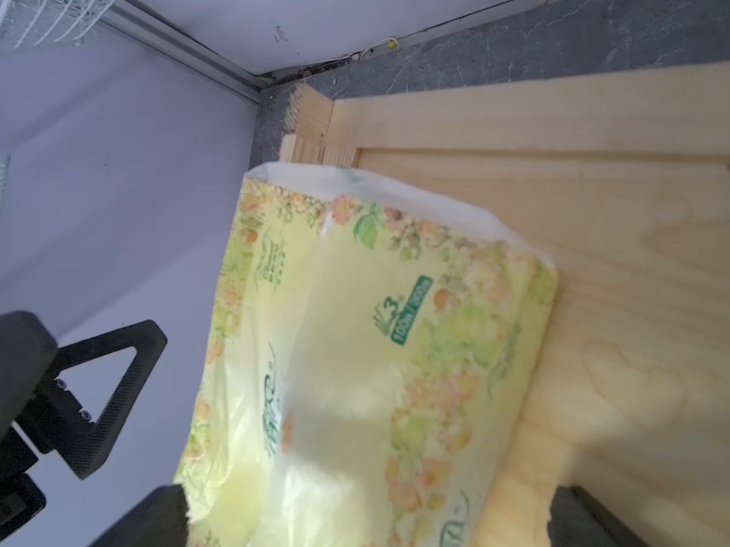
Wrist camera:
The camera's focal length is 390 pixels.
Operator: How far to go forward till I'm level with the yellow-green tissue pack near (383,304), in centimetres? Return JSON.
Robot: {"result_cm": 2.0}
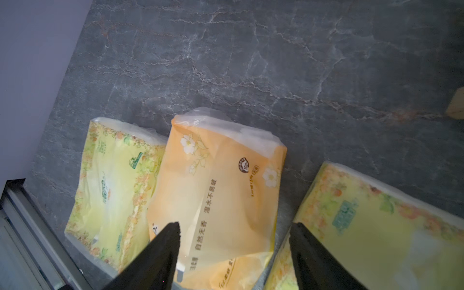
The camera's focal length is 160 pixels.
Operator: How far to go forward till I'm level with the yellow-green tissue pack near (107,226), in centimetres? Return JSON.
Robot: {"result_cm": 4.4}
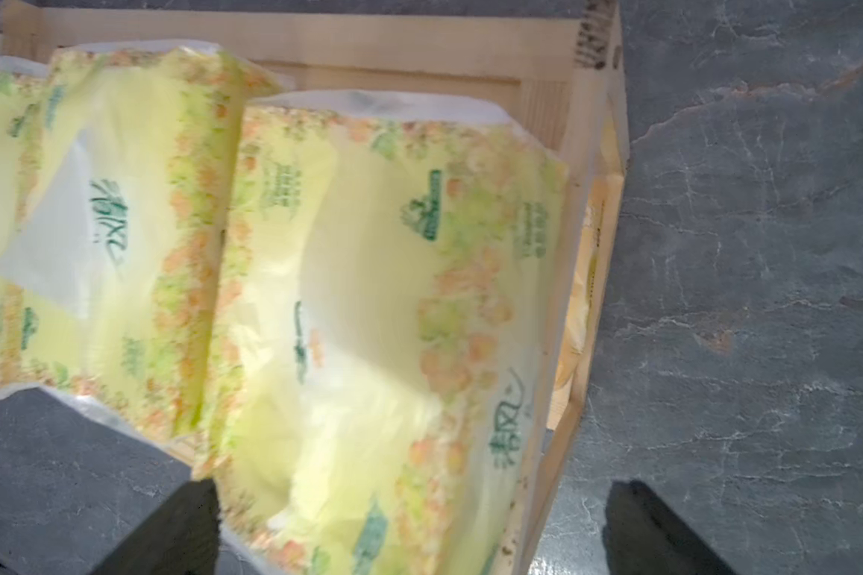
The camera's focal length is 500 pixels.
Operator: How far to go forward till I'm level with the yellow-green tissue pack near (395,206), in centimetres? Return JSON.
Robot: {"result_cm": 5.1}
